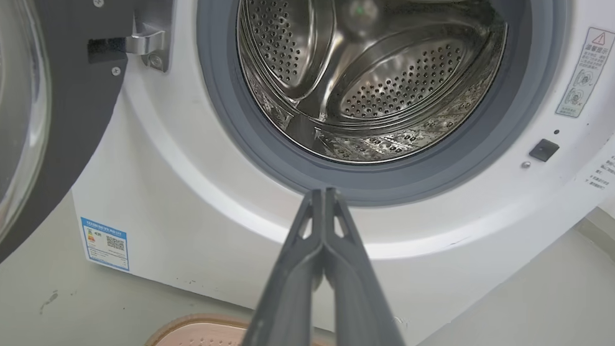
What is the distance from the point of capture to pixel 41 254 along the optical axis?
543mm

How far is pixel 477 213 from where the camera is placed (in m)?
0.374

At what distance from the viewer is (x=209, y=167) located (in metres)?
0.394

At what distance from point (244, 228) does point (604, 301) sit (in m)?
1.282

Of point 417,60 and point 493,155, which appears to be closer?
point 493,155

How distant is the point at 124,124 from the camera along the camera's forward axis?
1.150 feet

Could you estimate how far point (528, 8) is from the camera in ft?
0.823

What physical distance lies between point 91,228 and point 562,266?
1384 mm

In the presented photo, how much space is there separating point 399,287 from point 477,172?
0.214 m

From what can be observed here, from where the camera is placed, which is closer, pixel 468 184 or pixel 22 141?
pixel 22 141

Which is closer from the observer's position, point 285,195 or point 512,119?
point 512,119

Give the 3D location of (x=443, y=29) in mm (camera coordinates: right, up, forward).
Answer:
(279, 295, 613)

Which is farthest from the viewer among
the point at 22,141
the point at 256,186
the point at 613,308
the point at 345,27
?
the point at 613,308

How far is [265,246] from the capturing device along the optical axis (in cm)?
43.6

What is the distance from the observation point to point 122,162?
38.4cm

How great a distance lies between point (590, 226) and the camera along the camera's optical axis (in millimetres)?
1292

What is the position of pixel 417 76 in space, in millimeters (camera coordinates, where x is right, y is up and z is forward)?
(245, 216, 673)

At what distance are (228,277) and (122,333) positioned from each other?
0.185m

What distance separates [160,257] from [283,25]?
0.511m

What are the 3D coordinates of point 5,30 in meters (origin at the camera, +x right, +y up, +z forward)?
(-0.140, 0.066, 0.144)

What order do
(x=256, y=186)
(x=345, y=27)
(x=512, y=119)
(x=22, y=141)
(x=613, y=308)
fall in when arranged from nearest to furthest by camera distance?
(x=22, y=141)
(x=512, y=119)
(x=256, y=186)
(x=345, y=27)
(x=613, y=308)

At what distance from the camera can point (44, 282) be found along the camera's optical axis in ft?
1.679

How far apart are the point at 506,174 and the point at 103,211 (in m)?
0.532
